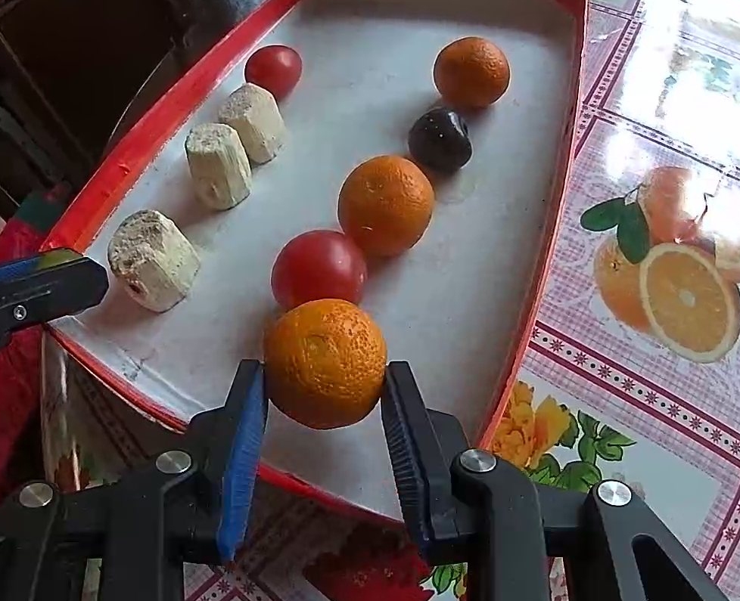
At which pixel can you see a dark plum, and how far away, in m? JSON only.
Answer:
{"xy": [439, 140], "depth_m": 0.178}

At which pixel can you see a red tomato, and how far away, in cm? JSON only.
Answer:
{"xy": [318, 268], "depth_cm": 14.7}

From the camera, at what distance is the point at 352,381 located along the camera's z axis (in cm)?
11.2

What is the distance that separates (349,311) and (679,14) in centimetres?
31.9

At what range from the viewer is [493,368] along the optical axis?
0.475 ft

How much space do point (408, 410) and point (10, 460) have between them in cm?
54.6

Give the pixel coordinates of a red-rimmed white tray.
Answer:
[567, 94]

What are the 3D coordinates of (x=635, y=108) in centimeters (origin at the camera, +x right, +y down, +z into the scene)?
(13.8, -9.2, 19.4)

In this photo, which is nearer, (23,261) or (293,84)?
(23,261)

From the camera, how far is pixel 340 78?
0.796 feet

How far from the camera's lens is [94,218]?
0.665 feet

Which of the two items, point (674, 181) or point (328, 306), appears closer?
point (328, 306)

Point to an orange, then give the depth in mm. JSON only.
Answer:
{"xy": [326, 361], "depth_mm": 112}

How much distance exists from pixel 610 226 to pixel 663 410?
0.075 meters

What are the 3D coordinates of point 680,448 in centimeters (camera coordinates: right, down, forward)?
(10.0, 5.0, 12.0)

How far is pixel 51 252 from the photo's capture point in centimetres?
16.0

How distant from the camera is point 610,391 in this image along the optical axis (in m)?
0.135

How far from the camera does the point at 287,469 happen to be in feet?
0.466

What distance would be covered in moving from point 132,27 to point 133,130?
3.160 feet

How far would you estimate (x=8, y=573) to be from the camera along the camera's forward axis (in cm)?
4.5

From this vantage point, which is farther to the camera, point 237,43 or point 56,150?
point 56,150
